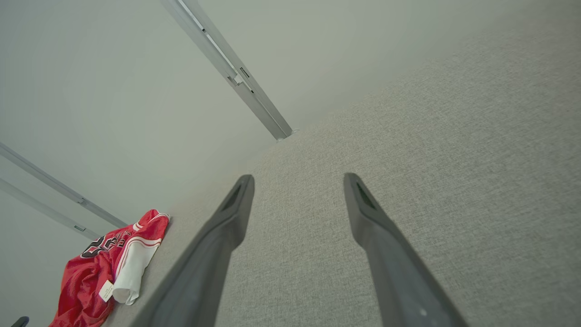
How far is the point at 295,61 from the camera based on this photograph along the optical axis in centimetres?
65.7

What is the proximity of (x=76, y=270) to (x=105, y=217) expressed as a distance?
2.851 feet

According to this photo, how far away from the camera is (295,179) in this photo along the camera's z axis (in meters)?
0.325

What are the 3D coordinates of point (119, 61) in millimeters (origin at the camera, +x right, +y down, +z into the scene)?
(-537, -314, 684)

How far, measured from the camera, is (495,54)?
0.274m

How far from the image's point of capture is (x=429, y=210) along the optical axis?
0.187 meters

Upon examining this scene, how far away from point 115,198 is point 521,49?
1.425m

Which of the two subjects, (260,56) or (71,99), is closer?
(260,56)

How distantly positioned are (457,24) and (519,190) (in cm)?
63.4

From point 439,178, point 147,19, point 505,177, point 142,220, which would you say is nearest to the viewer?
point 505,177

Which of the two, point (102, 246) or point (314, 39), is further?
point (314, 39)

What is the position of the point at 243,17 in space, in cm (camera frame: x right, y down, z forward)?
(-12.4, -39.1, 59.6)

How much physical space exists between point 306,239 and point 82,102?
0.975m

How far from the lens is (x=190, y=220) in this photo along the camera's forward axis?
17.31 inches

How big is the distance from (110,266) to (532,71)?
70.2 centimetres

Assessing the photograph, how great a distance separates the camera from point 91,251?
0.455 m

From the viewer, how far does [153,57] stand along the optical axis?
67.2cm

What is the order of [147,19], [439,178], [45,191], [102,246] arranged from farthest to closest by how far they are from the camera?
[45,191] > [147,19] > [102,246] > [439,178]

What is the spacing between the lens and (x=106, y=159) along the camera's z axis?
3.044 feet

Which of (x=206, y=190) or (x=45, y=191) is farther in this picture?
(x=45, y=191)

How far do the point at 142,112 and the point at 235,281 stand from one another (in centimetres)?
77.2

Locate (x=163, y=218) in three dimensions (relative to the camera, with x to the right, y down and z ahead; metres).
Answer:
(-0.280, 0.125, 0.492)

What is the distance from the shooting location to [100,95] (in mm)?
754
